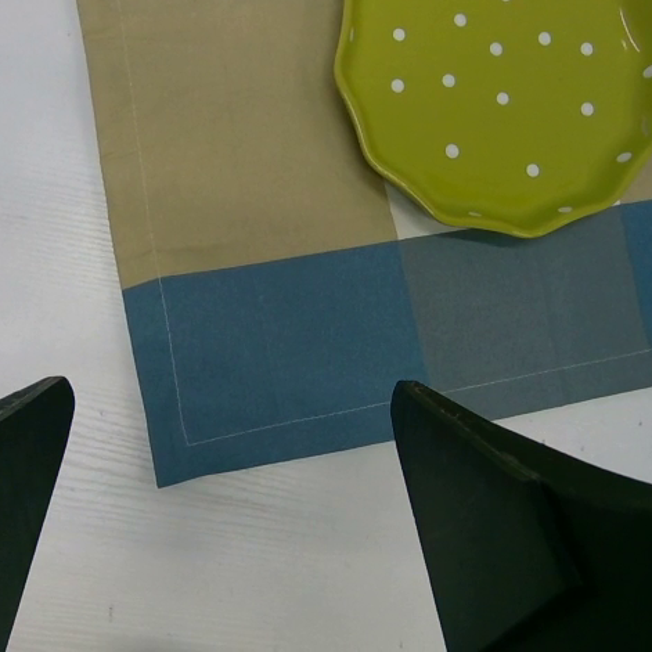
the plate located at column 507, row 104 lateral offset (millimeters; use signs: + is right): 149
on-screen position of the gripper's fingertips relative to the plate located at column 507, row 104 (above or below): below
